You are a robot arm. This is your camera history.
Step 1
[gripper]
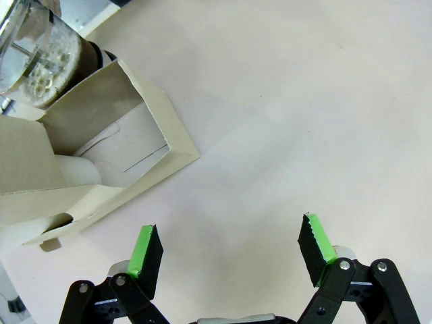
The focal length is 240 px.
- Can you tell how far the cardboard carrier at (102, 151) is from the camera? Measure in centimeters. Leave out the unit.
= 26.2
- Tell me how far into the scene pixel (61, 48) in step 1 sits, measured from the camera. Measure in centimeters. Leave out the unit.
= 16.7
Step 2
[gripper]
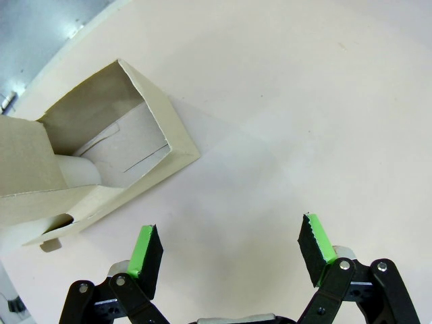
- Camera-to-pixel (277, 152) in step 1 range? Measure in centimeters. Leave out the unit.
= 23.5
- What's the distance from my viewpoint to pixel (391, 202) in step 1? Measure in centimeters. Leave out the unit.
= 21.4
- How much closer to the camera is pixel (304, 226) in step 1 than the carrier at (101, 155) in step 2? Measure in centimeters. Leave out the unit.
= 13.5
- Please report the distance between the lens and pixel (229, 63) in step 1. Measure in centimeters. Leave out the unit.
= 24.7
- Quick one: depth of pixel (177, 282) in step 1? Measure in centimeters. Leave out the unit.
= 24.2
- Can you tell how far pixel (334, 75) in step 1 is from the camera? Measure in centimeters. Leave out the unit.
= 23.0
